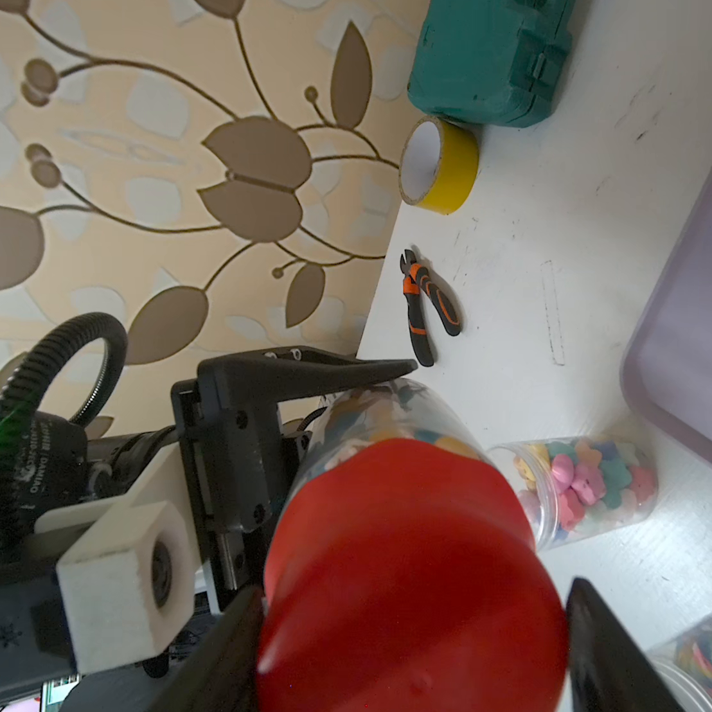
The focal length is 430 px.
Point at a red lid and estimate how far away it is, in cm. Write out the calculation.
Pixel: (417, 640)
Opposite edges: (268, 599), (559, 599)
Span in the image = 559 − 268 = 291 px
Physical span ≈ 5.7 cm
Distance = focal length × physical span ÷ span in the image = 430 × 5.7 ÷ 291 = 8.4 cm
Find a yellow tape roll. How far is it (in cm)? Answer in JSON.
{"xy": [438, 167], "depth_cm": 44.9}
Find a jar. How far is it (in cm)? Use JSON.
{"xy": [584, 485], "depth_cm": 26.1}
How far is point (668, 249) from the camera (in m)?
0.298
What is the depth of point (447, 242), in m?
0.505
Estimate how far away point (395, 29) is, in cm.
55.8
